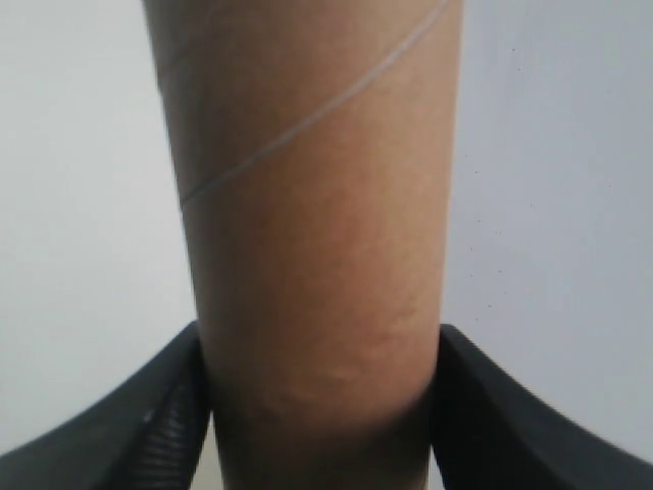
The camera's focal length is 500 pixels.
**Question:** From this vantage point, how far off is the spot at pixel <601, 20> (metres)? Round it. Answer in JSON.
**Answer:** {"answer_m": 0.53}

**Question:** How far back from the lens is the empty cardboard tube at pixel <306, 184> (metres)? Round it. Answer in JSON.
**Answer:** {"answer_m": 0.07}

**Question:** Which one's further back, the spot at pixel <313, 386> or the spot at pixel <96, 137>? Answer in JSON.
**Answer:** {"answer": "spot at pixel <96, 137>"}

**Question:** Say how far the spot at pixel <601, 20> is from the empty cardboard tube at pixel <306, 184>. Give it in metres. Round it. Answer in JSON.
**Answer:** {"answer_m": 0.57}

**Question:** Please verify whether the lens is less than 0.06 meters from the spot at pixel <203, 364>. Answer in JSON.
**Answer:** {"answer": false}

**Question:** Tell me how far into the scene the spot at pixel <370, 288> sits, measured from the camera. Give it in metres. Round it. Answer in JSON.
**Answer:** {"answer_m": 0.08}

